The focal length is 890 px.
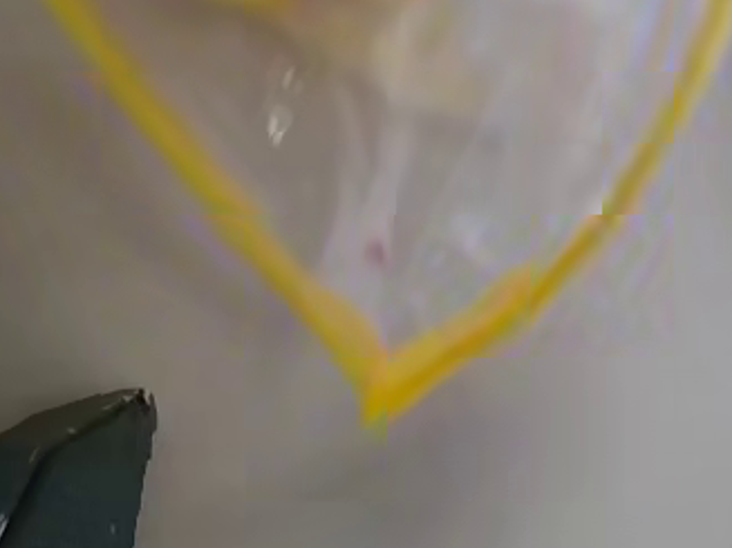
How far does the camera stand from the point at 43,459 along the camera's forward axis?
0.233 feet

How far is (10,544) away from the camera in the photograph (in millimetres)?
63

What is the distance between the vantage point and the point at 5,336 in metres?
0.094

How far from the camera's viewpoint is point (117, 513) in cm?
8.3

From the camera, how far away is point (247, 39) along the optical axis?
118mm

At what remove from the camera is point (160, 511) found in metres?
0.100

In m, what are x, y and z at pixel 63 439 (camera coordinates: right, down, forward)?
(-0.026, 0.014, 0.074)

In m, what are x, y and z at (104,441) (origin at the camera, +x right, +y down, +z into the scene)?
(-0.025, 0.016, 0.082)

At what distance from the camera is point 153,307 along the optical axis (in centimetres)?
10.6

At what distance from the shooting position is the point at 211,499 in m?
0.106

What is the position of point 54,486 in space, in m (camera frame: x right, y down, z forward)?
(-0.025, 0.017, 0.071)

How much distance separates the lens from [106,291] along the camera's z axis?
0.336 feet
